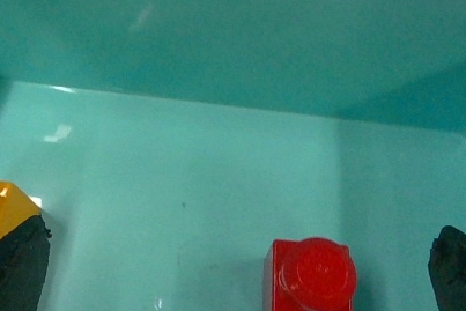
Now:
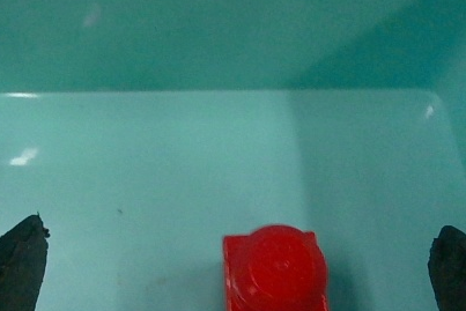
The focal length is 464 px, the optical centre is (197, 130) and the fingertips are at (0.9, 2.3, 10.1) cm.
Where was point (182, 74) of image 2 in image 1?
[244, 94]
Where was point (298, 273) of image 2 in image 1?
[334, 277]
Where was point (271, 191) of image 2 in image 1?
[313, 205]
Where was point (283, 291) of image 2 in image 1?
[321, 290]
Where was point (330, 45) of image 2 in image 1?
[378, 89]
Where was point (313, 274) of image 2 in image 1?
[346, 280]
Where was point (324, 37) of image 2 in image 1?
[373, 82]
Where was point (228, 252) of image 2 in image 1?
[277, 253]
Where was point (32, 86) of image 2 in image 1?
[116, 87]
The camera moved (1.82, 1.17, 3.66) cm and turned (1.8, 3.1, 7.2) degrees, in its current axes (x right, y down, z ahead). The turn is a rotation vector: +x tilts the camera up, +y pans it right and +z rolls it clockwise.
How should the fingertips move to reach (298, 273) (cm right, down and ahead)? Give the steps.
Same point in image 1: (334, 277)
Lens distortion: small
With the camera's turn undone = (334, 277) rotated by (-1.8, -3.1, -7.2) degrees = (326, 274)
Parallax in x = 326 - 298 = 28 px
Pixels from centre = 326 - 197 = 129 px
Depth = (focal length * move right - pixels from centre * move ahead) / parallax = (464 * 1.82 - 129 * 3.66) / 28 = (844.48 - 472.14) / 28 = 372.34 / 28 = 13.3 cm
Right of the camera = (x - centre x) * depth / focal length = (298 - 197) * 13.3 / 464 = 2.9 cm
Down from the camera = (y - centre y) * depth / focal length = (273 - 130) * 13.3 / 464 = 4.1 cm
From the fingertips = (right, down, depth) - fingertips = (2.9, 4.1, 13.3) - (0.9, 2.3, 10.1) = (2.0, 1.8, 3.2) cm
Is that point where the fingertips would close? no
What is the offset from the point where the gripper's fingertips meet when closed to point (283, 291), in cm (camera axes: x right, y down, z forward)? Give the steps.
Same point in image 1: (321, 290)
Lens distortion: small
With the camera's turn undone = (321, 290) rotated by (-1.8, -3.1, -7.2) degrees = (316, 289)
Parallax in x = 316 - 283 = 33 px
Pixels from centre = 316 - 197 = 119 px
Depth = (focal length * move right - pixels from centre * move ahead) / parallax = (464 * 1.82 - 119 * 3.66) / 33 = (844.48 - 435.54) / 33 = 408.94 / 33 = 12.4 cm
Right of the camera = (x - centre x) * depth / focal length = (283 - 197) * 12.4 / 464 = 2.3 cm
Down from the camera = (y - centre y) * depth / focal length = (291 - 130) * 12.4 / 464 = 4.3 cm
From the fingertips = (right, down, depth) - fingertips = (2.3, 4.3, 12.4) - (0.9, 2.3, 10.1) = (1.4, 2.0, 2.3) cm
Is that point where the fingertips would close? no
